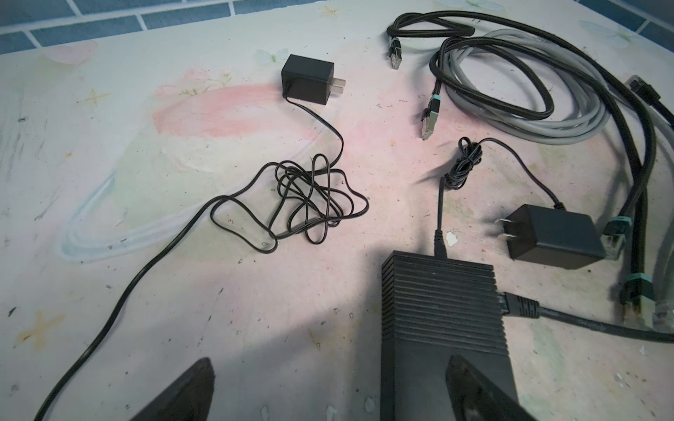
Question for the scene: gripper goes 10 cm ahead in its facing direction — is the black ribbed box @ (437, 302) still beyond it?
no

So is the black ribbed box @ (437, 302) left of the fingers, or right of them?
right

